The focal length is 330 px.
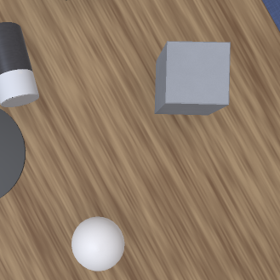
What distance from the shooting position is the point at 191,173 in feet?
0.98

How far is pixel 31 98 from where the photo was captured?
0.27 m

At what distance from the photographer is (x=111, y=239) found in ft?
0.80

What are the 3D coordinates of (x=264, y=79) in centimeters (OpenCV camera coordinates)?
(10.4, -5.1, 31.4)

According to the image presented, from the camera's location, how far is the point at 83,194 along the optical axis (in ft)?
0.93

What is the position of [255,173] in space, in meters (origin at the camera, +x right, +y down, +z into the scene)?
(0.096, 0.030, 0.305)

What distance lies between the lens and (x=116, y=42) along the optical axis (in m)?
0.30

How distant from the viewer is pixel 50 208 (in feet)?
0.91

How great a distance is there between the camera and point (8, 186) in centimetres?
27.0

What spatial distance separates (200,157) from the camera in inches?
11.82

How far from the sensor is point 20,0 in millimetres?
292
